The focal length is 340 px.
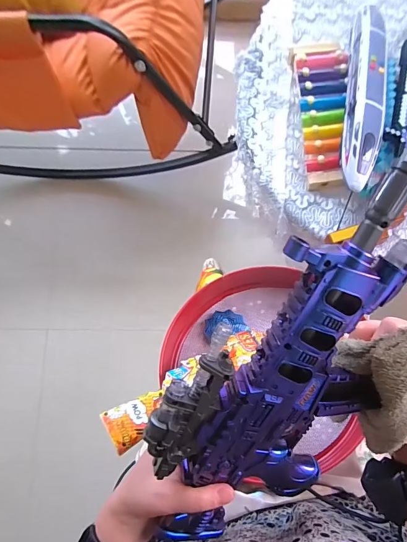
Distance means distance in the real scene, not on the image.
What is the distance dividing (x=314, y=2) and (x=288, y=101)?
17.1 centimetres

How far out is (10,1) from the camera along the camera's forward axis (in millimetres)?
841

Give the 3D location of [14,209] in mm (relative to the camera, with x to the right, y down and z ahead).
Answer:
(-551, -153, 1218)

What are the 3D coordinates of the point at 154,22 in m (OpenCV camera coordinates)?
(-0.079, -0.465, 0.832)

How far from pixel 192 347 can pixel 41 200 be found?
761 millimetres

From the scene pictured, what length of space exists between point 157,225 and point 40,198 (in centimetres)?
31.9

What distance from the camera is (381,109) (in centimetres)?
48.2

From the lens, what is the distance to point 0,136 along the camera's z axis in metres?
1.388

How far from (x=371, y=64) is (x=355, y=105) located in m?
0.064

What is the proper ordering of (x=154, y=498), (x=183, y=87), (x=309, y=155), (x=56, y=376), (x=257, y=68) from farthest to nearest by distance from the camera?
(x=56, y=376) > (x=183, y=87) > (x=257, y=68) > (x=309, y=155) > (x=154, y=498)

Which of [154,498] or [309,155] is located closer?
[154,498]

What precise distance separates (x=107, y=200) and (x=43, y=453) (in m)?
0.721

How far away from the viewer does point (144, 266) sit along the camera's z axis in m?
1.107

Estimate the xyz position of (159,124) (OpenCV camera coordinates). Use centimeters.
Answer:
(-8.7, -31.5, 92.3)

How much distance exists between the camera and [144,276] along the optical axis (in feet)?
3.658

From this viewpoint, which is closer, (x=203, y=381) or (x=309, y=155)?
(x=203, y=381)

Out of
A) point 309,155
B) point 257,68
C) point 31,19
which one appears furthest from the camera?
point 31,19

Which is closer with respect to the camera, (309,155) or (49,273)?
(309,155)

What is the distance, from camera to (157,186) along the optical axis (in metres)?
1.037

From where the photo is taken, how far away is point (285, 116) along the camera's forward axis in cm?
57.8

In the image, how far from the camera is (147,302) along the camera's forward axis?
1.132 metres

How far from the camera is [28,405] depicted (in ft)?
3.252

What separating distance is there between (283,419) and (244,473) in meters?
0.064
